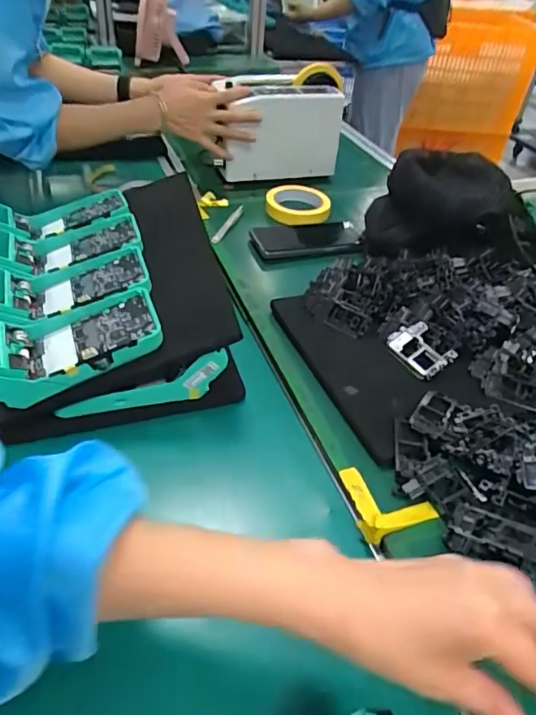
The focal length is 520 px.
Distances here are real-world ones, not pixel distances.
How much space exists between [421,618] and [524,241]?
641mm

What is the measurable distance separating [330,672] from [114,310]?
35.9 centimetres

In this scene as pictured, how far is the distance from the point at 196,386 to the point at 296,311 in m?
0.165

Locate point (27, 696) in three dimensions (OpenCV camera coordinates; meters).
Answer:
(-0.162, 0.228, 0.346)

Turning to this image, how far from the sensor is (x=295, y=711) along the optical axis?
0.353 m

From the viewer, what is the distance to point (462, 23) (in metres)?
2.174

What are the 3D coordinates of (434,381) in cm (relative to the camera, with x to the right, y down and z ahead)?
(17.3, 2.5, 53.3)

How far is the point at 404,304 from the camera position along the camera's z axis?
1.965 feet

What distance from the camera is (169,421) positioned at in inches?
20.10

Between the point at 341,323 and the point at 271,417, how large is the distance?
0.148 m

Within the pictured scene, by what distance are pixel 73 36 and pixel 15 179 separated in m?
0.849

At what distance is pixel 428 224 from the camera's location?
69.2 cm

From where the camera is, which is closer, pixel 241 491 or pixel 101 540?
pixel 101 540

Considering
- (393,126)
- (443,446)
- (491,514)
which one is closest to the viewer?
(491,514)

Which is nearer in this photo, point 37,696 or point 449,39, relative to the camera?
point 37,696

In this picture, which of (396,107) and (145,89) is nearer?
(145,89)

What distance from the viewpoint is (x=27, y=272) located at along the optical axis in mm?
543

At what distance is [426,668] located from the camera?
0.860ft

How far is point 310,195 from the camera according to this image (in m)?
0.855

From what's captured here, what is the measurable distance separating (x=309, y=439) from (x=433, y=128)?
239.7 cm

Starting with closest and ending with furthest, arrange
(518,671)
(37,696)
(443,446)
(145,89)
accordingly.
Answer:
(518,671)
(37,696)
(443,446)
(145,89)

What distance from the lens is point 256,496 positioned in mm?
472

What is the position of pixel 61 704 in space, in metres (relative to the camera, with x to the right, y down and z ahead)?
(-0.140, 0.235, 0.350)
